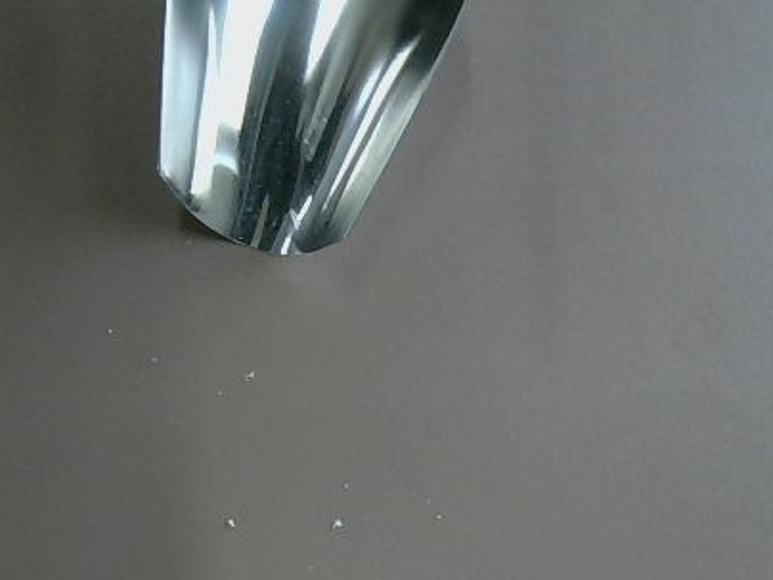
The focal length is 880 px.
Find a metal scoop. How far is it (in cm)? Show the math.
Pixel: (307, 33)
Edge pixels: (162, 81), (420, 92)
Apparent size = √((420 − 162)² + (92 − 81)²) = 258 px
Real size ≈ 8.5 cm
Distance = focal length × real size / apparent size = 880 × 8.5 / 258 = 29.0 cm
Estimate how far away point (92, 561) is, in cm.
32.4
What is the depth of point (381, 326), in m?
0.327
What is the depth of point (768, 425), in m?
0.339
